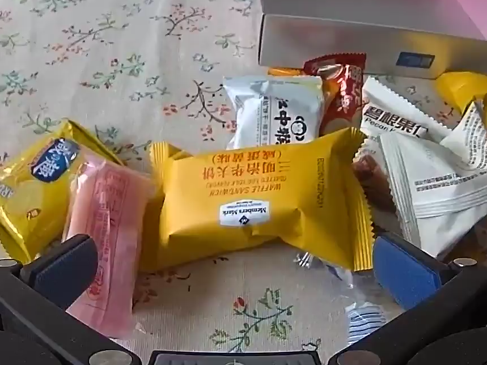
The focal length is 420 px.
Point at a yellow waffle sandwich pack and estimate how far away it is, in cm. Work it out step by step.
Position in the image: (264, 203)
Edges: (162, 199), (365, 199)
Size in the image = 365 - 162 = 203 px
Real size ~ 10.0 cm
Distance = focal length * real size / size in the image = 420 * 10.0 / 203 = 20.7 cm
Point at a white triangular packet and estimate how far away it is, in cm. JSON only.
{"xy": [445, 192], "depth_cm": 18.4}
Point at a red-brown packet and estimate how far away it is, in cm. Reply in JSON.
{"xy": [341, 90], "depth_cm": 27.2}
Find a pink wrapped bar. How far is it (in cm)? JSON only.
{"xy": [108, 232], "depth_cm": 19.1}
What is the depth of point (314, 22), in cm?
29.2
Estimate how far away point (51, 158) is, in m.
0.23
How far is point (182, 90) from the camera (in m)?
0.31
